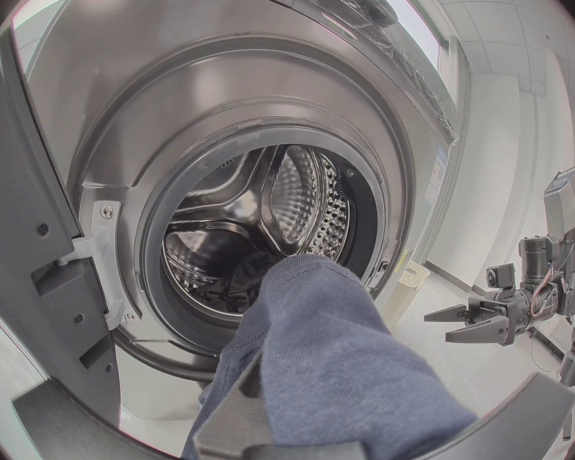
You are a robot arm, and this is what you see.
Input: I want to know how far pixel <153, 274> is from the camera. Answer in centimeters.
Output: about 13.2 cm
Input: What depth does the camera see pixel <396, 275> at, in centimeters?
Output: about 32.8 cm
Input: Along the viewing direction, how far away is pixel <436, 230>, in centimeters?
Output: about 172.4 cm
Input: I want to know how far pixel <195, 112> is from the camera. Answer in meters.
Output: about 0.105 m
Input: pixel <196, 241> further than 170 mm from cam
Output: yep
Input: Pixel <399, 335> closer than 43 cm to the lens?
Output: nope
